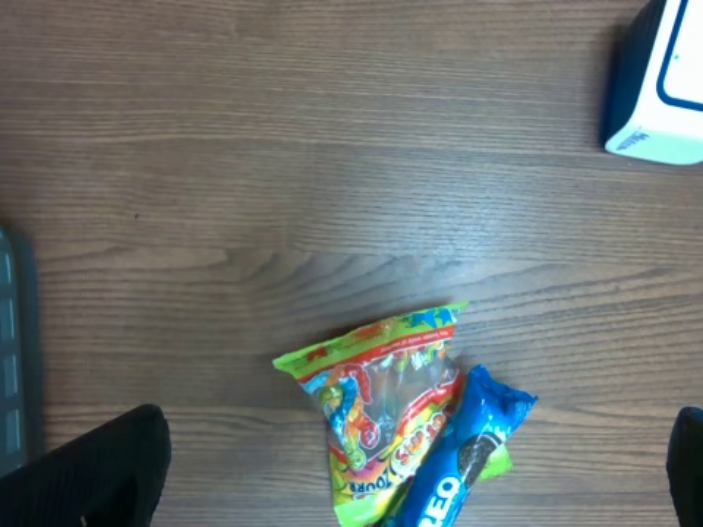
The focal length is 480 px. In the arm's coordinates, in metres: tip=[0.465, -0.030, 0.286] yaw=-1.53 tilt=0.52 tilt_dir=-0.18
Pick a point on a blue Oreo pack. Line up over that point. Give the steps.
Blue Oreo pack: pixel (492, 410)
Going straight down, the gripper lands at: (366, 328)
Offset right in the image: about 0.090 m
Offset up in the image: about -0.057 m
Image right, in the arm's axes = (cos(yaw), sin(yaw)) = (cos(-1.53), sin(-1.53)) = (0.041, -0.999)
Image up, in the arm's axes = (-sin(yaw), cos(yaw)) = (0.999, 0.041)
Move = offset right * image right + offset up * image up = 0.090 * (0.041, -0.999) + (-0.057) * (0.999, 0.041) = (-0.053, -0.092) m
Goal = tip + move = (0.465, -0.030) + (-0.053, -0.092) = (0.412, -0.122) m
Distance to move = sqrt((-0.053)^2 + (-0.092)^2) = 0.106 m
Lined up already (within 0.02 m)? 0.106 >= 0.02, so no
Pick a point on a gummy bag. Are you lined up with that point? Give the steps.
Gummy bag: pixel (378, 375)
Going straight down, the gripper lands at: (366, 328)
Offset right in the image: about 0.008 m
Offset up in the image: about -0.030 m
Image right, in the arm's axes = (cos(yaw), sin(yaw)) = (cos(-1.53), sin(-1.53)) = (0.041, -0.999)
Image up, in the arm's axes = (-sin(yaw), cos(yaw)) = (0.999, 0.041)
Move = offset right * image right + offset up * image up = 0.008 * (0.041, -0.999) + (-0.030) * (0.999, 0.041) = (-0.030, -0.009) m
Goal = tip + move = (0.465, -0.030) + (-0.030, -0.009) = (0.435, -0.039) m
Distance to move = sqrt((-0.030)^2 + (-0.009)^2) = 0.031 m
Lined up (within 0.02 m)? 0.031 >= 0.02, so no
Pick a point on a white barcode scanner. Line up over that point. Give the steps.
White barcode scanner: pixel (697, 44)
Going straight down, the gripper lands at: (366, 328)
Offset right in the image: about 0.232 m
Offset up in the image: about 0.208 m
Image right, in the arm's axes = (cos(yaw), sin(yaw)) = (cos(-1.53), sin(-1.53)) = (0.041, -0.999)
Image up, in the arm's axes = (-sin(yaw), cos(yaw)) = (0.999, 0.041)
Move = offset right * image right + offset up * image up = 0.232 * (0.041, -0.999) + 0.208 * (0.999, 0.041) = (0.217, -0.223) m
Goal = tip + move = (0.465, -0.030) + (0.217, -0.223) = (0.682, -0.253) m
Distance to move = sqrt(0.217^2 + (-0.223)^2) = 0.311 m
Lined up already (within 0.02 m)? 0.311 >= 0.02, so no
